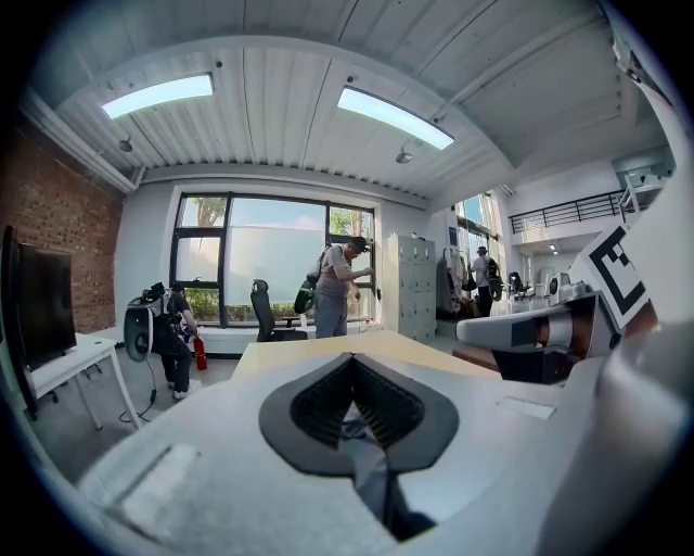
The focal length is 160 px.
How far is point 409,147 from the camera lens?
169.9cm

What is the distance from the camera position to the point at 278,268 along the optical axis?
8.036 ft

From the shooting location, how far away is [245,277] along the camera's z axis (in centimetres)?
225.6

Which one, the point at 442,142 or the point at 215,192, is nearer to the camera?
the point at 442,142

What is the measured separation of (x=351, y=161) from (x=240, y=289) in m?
2.509

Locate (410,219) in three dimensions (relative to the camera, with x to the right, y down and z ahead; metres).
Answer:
(1.200, -1.068, 3.004)

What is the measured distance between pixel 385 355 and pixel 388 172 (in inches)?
101.09

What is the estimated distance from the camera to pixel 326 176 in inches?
91.11

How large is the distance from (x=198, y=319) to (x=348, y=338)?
8.225ft

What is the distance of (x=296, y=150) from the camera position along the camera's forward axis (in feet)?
5.859

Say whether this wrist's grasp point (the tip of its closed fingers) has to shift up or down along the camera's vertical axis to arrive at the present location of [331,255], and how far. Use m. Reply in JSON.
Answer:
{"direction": "up", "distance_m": 0.241}

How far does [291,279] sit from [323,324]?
121.1 cm

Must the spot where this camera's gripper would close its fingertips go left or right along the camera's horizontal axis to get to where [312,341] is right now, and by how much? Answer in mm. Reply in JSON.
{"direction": "left", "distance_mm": 231}

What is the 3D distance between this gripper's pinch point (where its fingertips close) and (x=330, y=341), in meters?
0.935

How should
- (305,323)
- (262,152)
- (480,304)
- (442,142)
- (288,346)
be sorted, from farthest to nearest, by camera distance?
1. (480,304)
2. (305,323)
3. (262,152)
4. (442,142)
5. (288,346)

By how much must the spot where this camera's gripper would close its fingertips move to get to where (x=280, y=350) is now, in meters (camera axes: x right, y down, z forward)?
(-0.379, 0.357, 0.690)

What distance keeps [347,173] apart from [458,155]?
5.389ft

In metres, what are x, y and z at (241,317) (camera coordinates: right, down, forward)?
(-1.663, 0.669, 2.218)

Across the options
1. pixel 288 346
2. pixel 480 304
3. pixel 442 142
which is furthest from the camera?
pixel 480 304

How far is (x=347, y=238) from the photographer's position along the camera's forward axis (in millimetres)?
2848

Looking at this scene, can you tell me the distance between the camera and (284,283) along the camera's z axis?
97.41 inches

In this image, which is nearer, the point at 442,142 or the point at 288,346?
the point at 288,346

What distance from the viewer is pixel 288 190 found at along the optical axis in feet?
7.519

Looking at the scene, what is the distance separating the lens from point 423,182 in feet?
8.179

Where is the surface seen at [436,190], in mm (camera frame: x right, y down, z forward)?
(1660, -1595, 2698)

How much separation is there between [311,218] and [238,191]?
4.234ft

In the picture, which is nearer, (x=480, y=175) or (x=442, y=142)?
(x=442, y=142)
